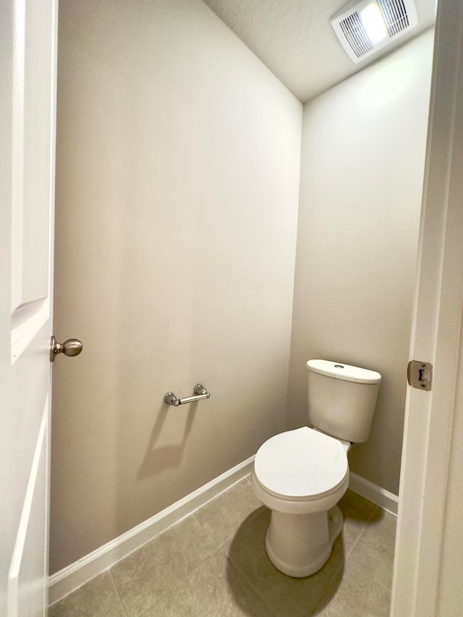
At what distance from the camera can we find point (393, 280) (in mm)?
1238

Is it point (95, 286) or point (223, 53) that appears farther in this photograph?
point (223, 53)

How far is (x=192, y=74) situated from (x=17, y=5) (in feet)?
3.72

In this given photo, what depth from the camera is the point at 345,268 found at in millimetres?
1409

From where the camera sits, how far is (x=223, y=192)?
120 cm

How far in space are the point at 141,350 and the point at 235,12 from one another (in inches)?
64.5

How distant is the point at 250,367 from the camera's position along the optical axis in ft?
4.66

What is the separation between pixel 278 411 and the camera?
1637 mm

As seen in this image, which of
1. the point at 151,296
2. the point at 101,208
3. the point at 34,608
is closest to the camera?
the point at 34,608

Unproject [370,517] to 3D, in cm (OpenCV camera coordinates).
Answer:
(73, 110, 120)

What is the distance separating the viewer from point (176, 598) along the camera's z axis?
848 mm

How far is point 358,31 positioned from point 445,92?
1.23m

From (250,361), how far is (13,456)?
124 centimetres

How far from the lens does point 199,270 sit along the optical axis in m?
1.14

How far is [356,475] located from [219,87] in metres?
2.25

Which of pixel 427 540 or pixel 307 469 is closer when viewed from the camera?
pixel 427 540

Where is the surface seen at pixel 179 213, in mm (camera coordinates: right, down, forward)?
(-239, -436, 1045)

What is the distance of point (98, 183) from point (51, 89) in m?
0.38

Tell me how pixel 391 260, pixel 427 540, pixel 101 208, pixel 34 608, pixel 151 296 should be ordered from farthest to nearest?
pixel 391 260
pixel 151 296
pixel 101 208
pixel 427 540
pixel 34 608

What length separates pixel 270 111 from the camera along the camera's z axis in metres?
1.38

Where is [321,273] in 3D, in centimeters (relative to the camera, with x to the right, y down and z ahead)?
(60, -24, 152)

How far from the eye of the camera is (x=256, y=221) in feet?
4.52

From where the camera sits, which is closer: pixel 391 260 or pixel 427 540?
pixel 427 540
